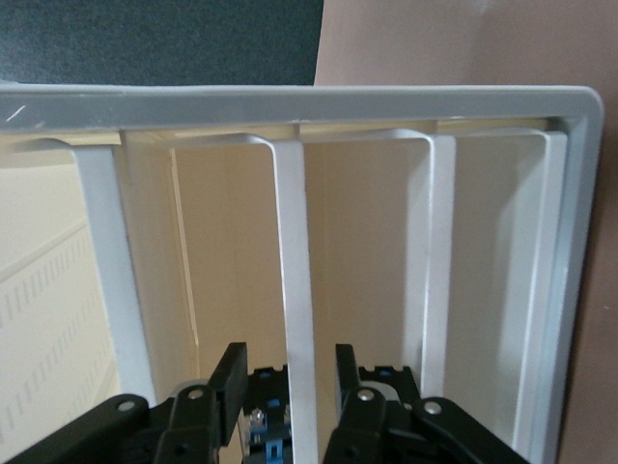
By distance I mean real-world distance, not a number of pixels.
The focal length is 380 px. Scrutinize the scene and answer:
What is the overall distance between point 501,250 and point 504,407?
3.77 inches

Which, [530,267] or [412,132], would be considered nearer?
[412,132]

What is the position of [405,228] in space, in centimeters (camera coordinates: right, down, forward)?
(4.7, -0.4, 18.8)

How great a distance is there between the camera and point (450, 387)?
279 millimetres

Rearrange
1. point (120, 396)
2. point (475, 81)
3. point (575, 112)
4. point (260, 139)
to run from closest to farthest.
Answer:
point (120, 396), point (260, 139), point (575, 112), point (475, 81)

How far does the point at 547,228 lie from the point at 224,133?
0.541 feet

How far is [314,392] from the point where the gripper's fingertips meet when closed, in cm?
1.5

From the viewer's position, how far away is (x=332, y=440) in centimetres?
8.9

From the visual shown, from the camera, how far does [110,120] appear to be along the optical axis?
0.12 metres

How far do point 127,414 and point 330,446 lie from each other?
59mm

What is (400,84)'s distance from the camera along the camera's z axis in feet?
1.17

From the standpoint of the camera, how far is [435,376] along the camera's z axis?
18.4 cm

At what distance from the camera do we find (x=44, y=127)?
0.11 m

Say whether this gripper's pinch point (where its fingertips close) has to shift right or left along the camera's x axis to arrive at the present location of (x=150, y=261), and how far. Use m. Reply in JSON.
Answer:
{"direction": "left", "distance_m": 0.058}

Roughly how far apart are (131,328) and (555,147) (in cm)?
20.5

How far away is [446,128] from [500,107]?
0.078ft

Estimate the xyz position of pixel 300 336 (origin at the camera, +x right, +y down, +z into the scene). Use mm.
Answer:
(-5, 43, 161)

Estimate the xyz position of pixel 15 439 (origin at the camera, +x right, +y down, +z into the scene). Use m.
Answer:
(-0.143, 0.098, 0.181)

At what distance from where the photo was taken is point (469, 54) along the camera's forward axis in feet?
0.87

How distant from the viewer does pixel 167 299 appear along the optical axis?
186 mm

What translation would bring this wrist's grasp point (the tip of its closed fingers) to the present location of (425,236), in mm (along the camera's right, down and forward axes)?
(62, -62, 6)

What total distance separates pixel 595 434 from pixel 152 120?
0.26 m

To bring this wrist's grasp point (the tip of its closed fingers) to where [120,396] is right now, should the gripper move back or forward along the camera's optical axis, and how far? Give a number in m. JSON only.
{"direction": "back", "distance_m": 0.054}

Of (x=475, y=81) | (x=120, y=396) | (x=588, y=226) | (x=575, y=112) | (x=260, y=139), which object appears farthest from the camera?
(x=475, y=81)

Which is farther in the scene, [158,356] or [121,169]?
[158,356]

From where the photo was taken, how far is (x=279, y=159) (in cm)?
14.1

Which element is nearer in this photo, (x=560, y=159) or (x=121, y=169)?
(x=121, y=169)
